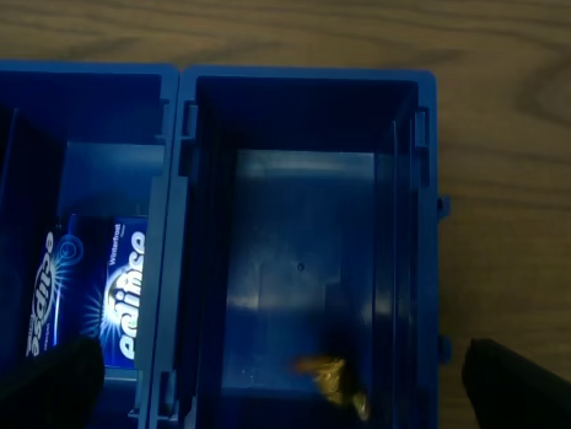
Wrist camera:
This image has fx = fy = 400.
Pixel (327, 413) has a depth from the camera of 203 millimetres.
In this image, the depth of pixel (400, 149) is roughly 175 millimetres.
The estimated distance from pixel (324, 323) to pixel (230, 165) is 100 millimetres.
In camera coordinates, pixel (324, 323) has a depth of 217 millimetres.
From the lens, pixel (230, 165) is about 220 millimetres away.
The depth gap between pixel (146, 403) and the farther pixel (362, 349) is 76 millimetres.
